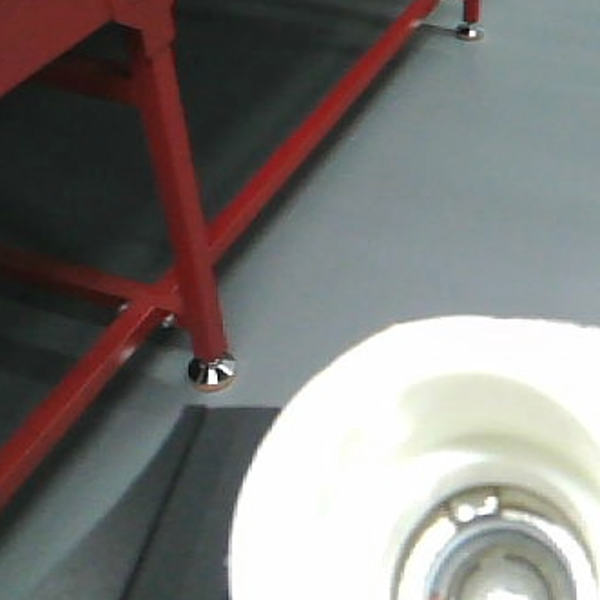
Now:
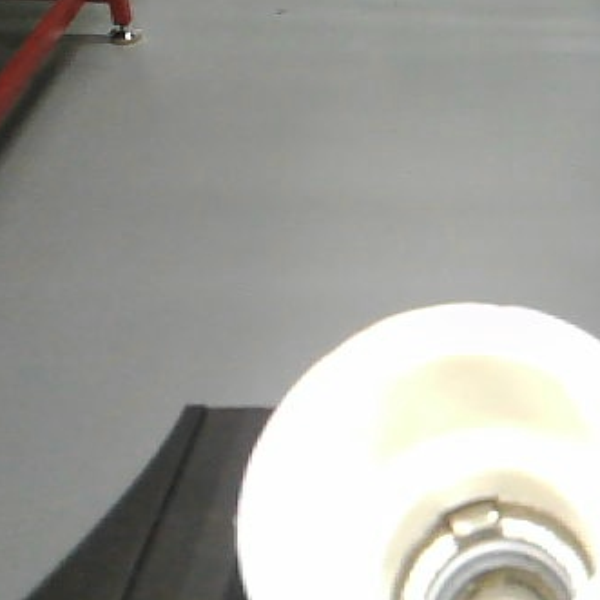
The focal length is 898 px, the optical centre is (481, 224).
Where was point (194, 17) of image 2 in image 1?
[532, 23]
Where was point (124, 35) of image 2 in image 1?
[468, 32]
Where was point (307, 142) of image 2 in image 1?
out of view
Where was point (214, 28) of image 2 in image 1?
[549, 36]
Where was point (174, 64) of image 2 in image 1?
[509, 65]
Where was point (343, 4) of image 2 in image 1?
out of view
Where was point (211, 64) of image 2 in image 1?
[541, 70]
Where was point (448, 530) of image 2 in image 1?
moved
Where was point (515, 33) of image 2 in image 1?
out of view
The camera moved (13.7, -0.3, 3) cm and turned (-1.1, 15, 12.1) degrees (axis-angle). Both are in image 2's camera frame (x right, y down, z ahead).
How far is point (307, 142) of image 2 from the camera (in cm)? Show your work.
Same point in image 1: out of view, so can't triangulate
Depth ≈ 204.1 cm
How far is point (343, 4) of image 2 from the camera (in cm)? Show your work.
Same point in image 1: out of view, so can't triangulate
Depth ≈ 259.1 cm
